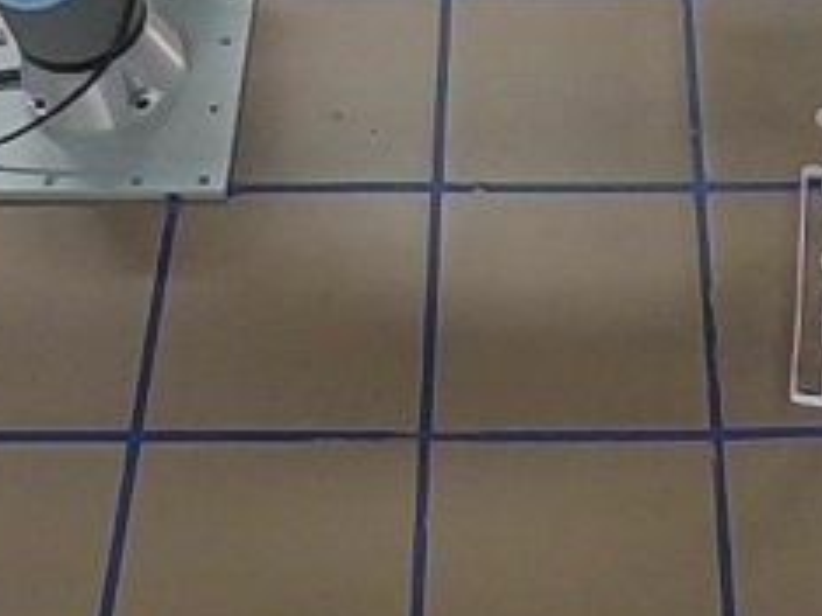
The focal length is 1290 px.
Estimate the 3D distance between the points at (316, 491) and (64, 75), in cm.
43.5
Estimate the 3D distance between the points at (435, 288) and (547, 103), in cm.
22.2
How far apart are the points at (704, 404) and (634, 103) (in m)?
0.313
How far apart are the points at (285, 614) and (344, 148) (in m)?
0.430
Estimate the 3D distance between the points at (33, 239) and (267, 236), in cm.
20.9
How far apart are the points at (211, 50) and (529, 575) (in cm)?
59.3
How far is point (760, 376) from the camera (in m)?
1.085
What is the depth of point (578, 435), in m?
1.059
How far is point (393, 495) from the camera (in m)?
1.037
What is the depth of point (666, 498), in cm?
103.4
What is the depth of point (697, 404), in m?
1.071
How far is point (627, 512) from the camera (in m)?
1.029
